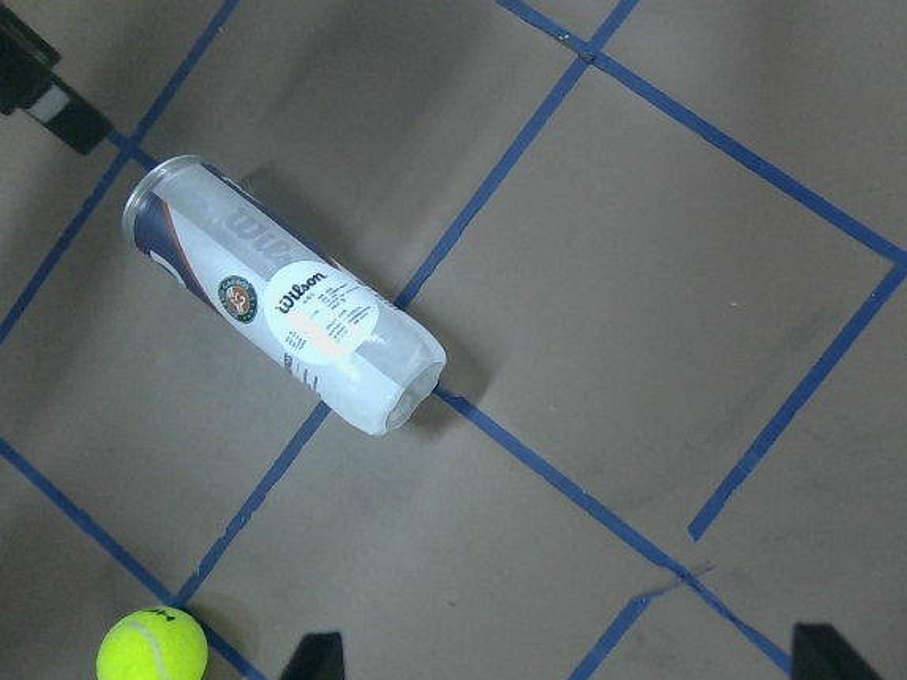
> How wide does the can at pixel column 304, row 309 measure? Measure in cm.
6.6 centimeters
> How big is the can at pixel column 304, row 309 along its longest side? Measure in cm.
22.0 centimeters
